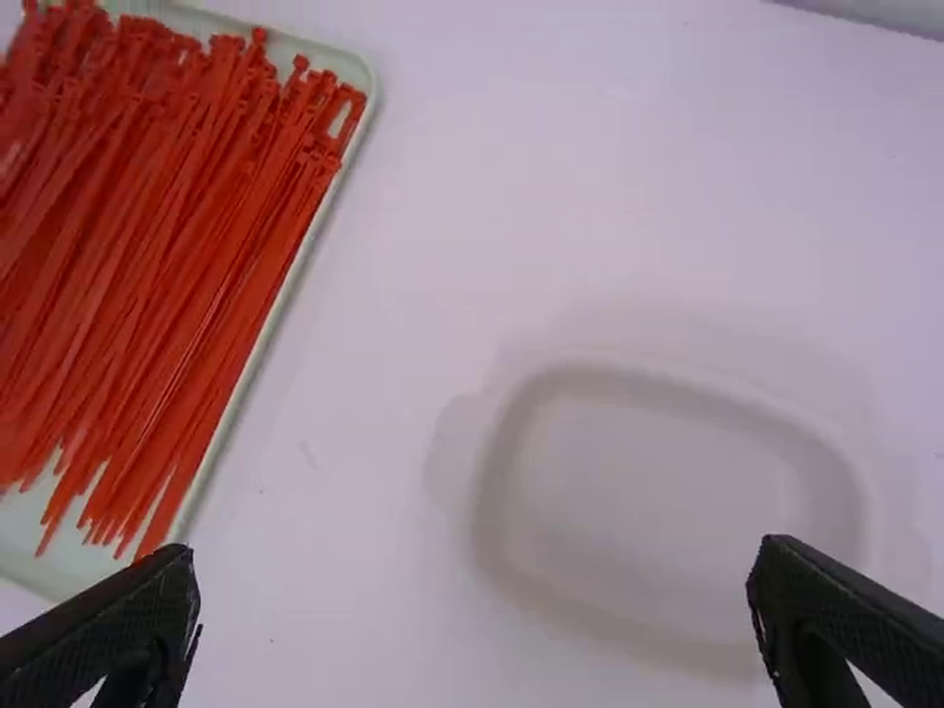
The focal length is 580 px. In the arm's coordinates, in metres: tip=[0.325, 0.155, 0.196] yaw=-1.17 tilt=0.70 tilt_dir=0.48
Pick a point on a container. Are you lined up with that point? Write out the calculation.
Container: pixel (664, 503)
Spot straight below the gripper: (507, 526)
Gap right in the picture ~ 0.085 m
Gap up in the picture ~ 0.012 m
Picture right, in the arm's axes = (cos(yaw), sin(yaw)) = (cos(-1.17), sin(-1.17)) = (0.390, -0.921)
Picture up, in the arm's axes = (-sin(yaw), cos(yaw)) = (0.921, 0.390)
Move = gap right * picture right + gap up * picture up = 0.085 * (0.390, -0.921) + 0.012 * (0.921, 0.390) = (0.044, -0.074) m
Goal = tip + move = (0.325, 0.155) + (0.044, -0.074) = (0.369, 0.081) m
Distance to move = sqrt(0.044**2 + (-0.074)**2) = 0.086 m
Lined up (within 0.02 m)? 0.086 >= 0.02, so no
